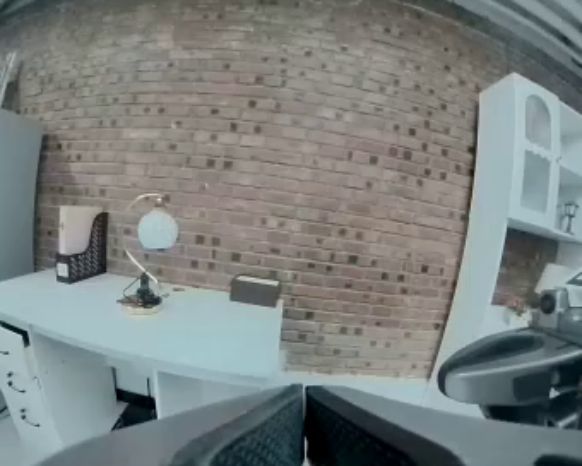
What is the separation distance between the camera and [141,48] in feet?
3.583

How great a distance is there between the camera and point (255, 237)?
1.151 metres

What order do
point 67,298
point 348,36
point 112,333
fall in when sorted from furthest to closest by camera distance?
point 348,36
point 67,298
point 112,333

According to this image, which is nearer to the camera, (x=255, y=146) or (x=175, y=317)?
(x=175, y=317)

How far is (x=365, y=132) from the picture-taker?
1.126 meters

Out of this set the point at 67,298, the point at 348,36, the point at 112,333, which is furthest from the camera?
the point at 348,36

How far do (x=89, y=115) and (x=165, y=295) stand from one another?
1030mm

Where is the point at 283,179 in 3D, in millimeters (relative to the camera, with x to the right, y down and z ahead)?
(-34, -239, 1137)

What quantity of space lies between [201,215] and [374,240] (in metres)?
0.797

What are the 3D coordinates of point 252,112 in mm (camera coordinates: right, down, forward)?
(-172, -545, 1119)

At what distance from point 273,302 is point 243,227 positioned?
361 millimetres

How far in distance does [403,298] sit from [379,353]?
31.1 cm

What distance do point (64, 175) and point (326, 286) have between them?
1.486 metres

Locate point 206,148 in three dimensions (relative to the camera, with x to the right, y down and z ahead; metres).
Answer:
(-0.380, -0.387, 1.128)

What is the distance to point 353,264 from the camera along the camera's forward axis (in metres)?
1.160

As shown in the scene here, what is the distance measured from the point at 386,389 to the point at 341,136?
130.0cm

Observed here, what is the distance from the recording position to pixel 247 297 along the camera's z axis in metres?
1.033

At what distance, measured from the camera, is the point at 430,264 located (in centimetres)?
116.2

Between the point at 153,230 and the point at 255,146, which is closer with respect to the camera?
the point at 153,230

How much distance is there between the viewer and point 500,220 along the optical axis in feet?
2.878

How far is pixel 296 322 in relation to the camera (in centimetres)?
117.4

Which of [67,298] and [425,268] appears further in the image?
[425,268]

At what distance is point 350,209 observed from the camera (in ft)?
3.759
